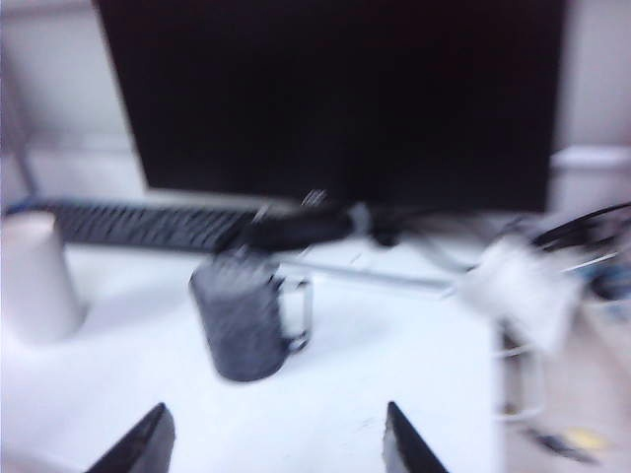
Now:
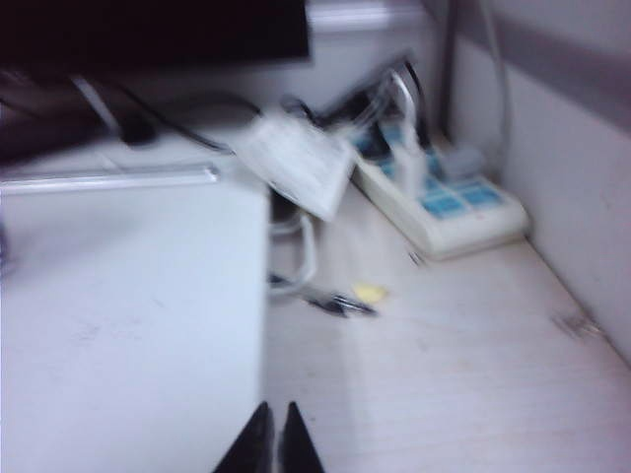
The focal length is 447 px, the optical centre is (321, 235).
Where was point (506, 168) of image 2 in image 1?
out of view
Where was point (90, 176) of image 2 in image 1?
[352, 275]
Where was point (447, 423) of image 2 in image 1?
out of view
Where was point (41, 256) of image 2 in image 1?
[327, 346]
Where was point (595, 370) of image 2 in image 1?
out of view
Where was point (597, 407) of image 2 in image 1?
out of view
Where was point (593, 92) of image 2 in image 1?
out of view
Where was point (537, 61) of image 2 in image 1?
out of view
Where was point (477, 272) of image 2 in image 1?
out of view
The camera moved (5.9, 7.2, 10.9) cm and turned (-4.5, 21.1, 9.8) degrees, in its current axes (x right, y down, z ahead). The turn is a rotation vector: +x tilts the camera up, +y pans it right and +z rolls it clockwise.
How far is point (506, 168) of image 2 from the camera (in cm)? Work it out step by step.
Match in image 1: out of view, so can't triangulate
Estimated depth ≈ 44.8 cm
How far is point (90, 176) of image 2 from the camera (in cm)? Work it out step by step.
Match in image 1: (352, 275)
Lens distortion: small
With the camera's turn undone = (352, 275) rotated by (4.5, -21.1, -9.8) degrees = (188, 249)
Disparity in x = 188 - 90 = 98 px
Pixels from centre = 188 - 321 = -133 px
Depth = (focal length × move right - pixels from centre × move ahead) / disparity = (447 × 5.9 - (-133) × 10.9) / 98 = (2637.3 - (-1449.7)) / 98 = 4087 / 98 = 41.7 cm
